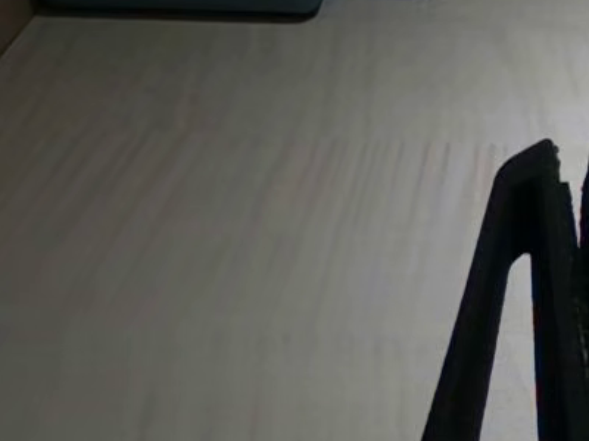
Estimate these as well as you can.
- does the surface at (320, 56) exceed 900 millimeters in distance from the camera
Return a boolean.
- false
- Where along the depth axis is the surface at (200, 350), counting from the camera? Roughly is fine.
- 390 millimeters
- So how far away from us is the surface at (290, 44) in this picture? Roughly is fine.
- 563 millimeters
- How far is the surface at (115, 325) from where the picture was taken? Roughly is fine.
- 406 millimeters
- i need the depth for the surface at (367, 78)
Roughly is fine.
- 531 millimeters
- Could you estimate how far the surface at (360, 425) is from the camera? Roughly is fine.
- 353 millimeters
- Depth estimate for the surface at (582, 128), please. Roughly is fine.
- 484 millimeters
